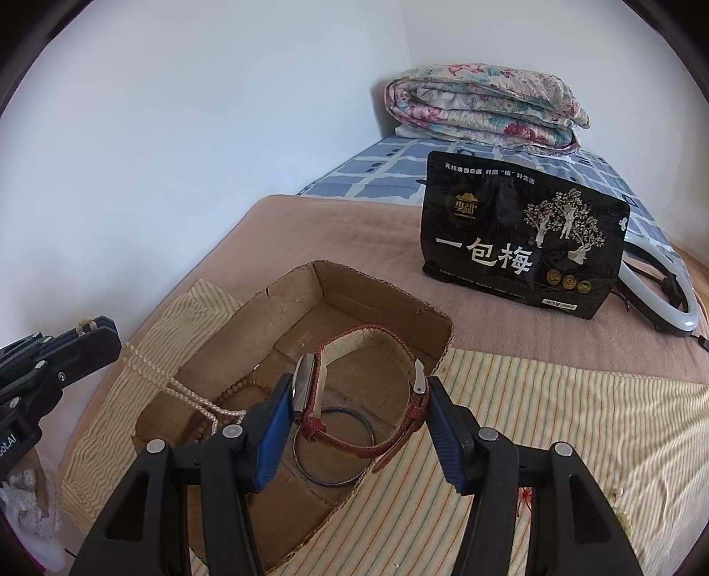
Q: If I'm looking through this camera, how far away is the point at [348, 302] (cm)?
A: approx. 28.6 centimeters
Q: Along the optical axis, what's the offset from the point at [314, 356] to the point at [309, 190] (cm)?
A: approx. 49.5 centimeters
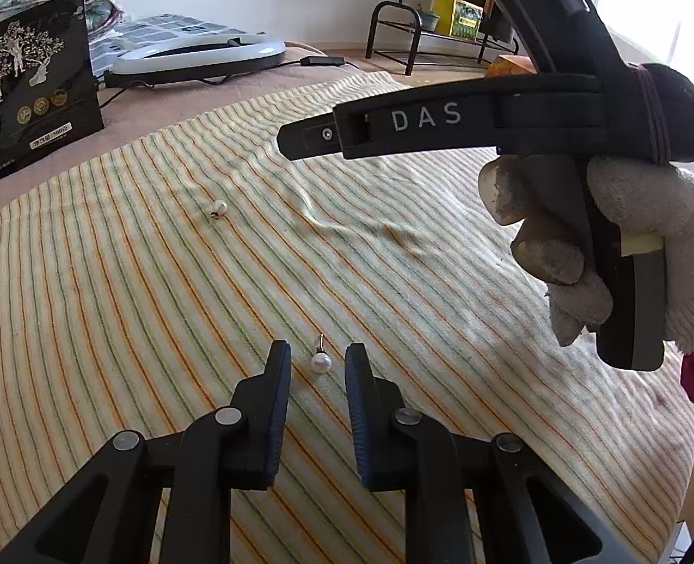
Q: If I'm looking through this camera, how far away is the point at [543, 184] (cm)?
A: approx. 10.9 centimeters
